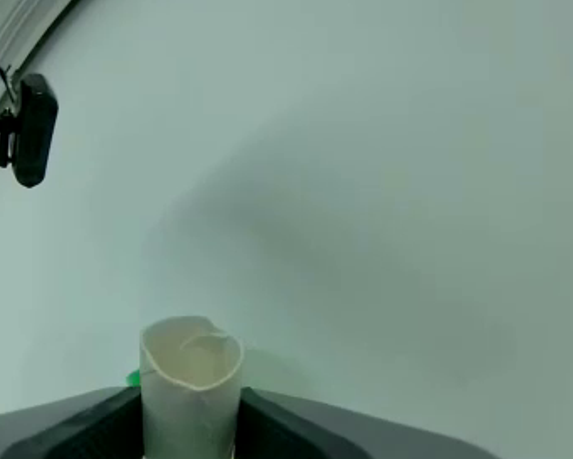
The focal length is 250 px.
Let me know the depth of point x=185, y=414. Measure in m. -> 0.071 metres
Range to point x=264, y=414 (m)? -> 0.077 metres
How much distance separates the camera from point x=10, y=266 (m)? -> 0.337 metres
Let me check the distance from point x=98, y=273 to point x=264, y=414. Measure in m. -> 0.323 metres
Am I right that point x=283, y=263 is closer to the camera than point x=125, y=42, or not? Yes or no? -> yes
